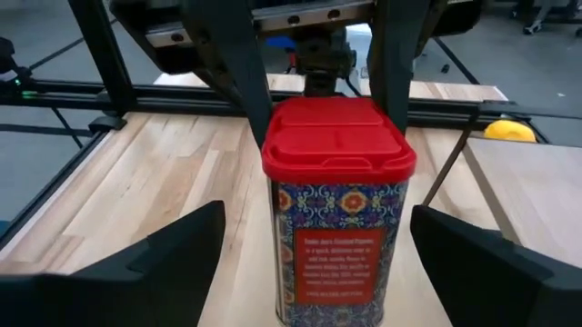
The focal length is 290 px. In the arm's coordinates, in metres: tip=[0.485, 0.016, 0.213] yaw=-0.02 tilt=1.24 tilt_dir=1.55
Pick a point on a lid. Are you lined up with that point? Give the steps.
Lid: pixel (336, 143)
Going straight down, the gripper lands at: (320, 215)
Error right in the image ≈ 0.003 m
Error up in the image ≈ 0.002 m
Image right, in the arm's axes = (cos(yaw), sin(yaw)) = (cos(-0.02), sin(-0.02)) = (1.000, -0.020)
Image up, in the arm's axes = (-sin(yaw), cos(yaw)) = (0.020, 1.000)
Move = error right · image right + error up · image up = 0.003 · (1.000, -0.020) + 0.002 · (0.020, 1.000) = (0.003, 0.002) m
Target = tip + move = (0.485, 0.016) + (0.003, 0.002) = (0.488, 0.018) m
Length of the move = √(0.003² + 0.002²) = 0.004 m
Lined up (within 0.02 m)? 0.004 < 0.02, so yes
